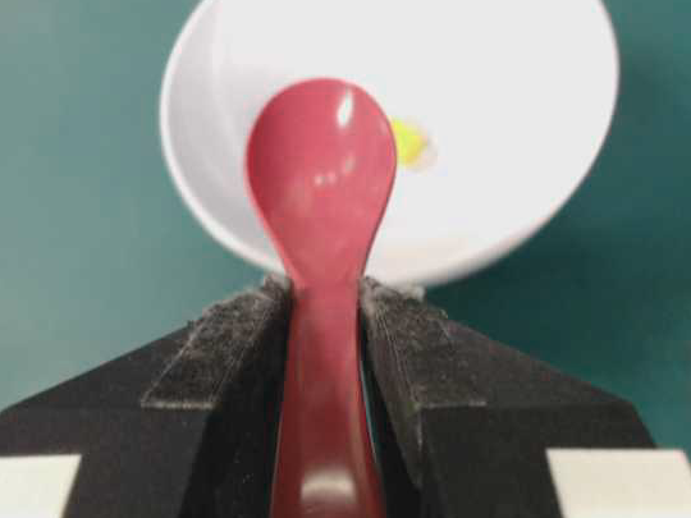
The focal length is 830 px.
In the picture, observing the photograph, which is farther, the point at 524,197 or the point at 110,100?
the point at 110,100

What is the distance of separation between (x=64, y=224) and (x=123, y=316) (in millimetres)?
55

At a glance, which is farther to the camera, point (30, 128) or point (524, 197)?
point (30, 128)

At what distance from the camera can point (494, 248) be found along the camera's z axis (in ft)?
0.825

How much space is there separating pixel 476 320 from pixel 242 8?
15.0 centimetres

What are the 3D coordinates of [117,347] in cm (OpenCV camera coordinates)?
(-9.0, 3.5, 32.7)

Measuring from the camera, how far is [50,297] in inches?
13.42

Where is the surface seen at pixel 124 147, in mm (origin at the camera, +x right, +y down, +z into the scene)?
(-98, -50, 369)

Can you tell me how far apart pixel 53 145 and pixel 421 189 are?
173 millimetres

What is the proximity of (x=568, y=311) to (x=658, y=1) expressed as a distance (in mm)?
155

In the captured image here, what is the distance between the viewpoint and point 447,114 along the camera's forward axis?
33.0cm

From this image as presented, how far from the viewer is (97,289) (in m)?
0.339

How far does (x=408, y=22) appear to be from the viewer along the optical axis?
0.335 m

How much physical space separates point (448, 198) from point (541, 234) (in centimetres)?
3.9

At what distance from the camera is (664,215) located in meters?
0.315

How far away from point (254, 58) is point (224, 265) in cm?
8.3

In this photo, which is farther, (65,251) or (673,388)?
(65,251)

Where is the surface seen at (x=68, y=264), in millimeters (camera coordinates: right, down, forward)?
(-116, 2, 346)

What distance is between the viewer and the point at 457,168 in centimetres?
31.9

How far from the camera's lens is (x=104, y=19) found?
40.7 cm

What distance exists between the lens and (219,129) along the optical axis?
12.06 inches
